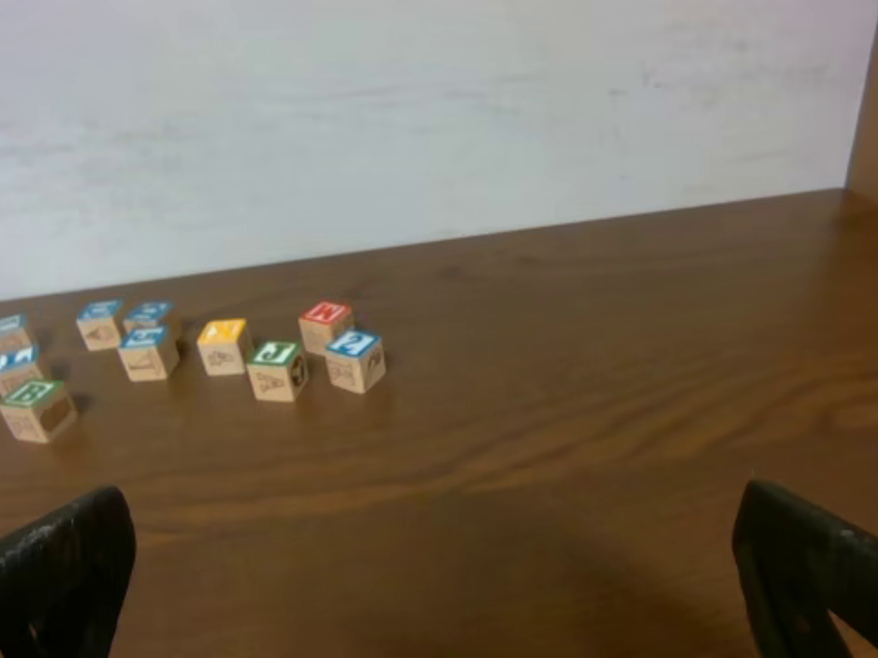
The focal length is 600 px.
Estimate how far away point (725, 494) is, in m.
0.305
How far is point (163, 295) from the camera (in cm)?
58.2
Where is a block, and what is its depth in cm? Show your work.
Location: (37, 410)
Opposite edges: (24, 383), (54, 438)
Size in pixels = sqrt((54 - 24)^2 + (438 - 383)^2) = 63 px
Real size ≈ 4.4 cm
Distance = focal length * real size / size in pixels = 600 * 4.4 / 63 = 41.9 cm
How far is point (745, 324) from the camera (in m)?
0.447
